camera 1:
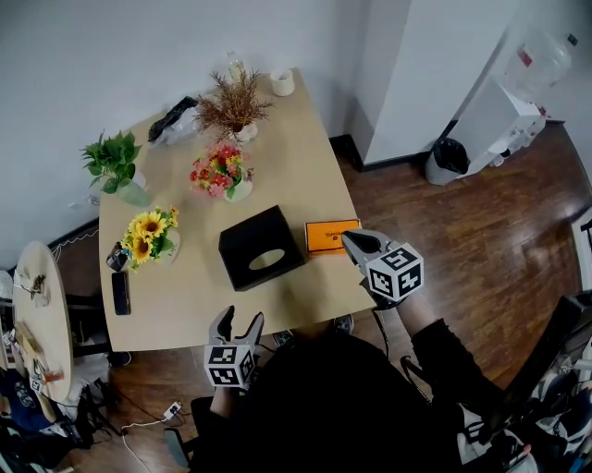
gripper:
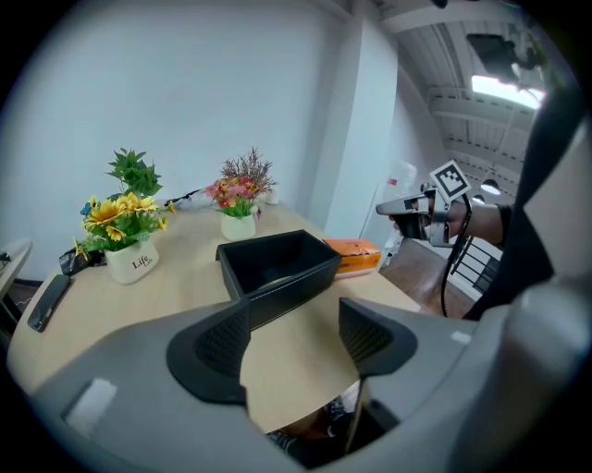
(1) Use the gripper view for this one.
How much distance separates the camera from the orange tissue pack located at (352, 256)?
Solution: 0.313 meters.
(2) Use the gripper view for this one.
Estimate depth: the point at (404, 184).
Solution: 1.139 meters.
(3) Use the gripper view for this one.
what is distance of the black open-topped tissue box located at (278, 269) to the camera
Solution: 0.329 meters.
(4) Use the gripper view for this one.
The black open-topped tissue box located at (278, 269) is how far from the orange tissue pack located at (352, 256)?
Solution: 0.176 meters.
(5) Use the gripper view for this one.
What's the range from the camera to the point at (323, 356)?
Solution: 0.171 meters.
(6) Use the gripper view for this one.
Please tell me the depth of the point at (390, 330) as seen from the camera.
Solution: 0.045 meters.
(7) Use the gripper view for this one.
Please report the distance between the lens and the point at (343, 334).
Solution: 0.080 meters.
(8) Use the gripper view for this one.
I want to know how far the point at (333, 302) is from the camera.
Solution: 0.269 meters.
